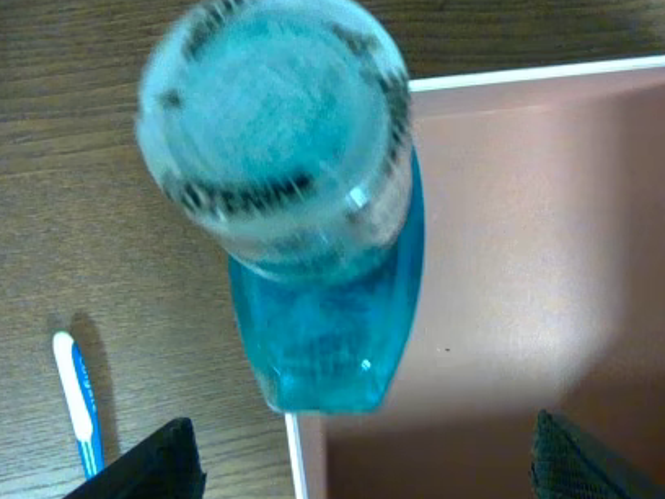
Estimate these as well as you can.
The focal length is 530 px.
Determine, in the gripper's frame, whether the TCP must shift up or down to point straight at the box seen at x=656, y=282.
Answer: Down.
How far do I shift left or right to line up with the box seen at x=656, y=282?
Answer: 5.2 in right.
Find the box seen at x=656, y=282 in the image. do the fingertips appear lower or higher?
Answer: Lower.
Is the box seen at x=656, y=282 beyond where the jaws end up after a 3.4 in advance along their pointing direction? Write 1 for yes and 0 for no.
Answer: 1
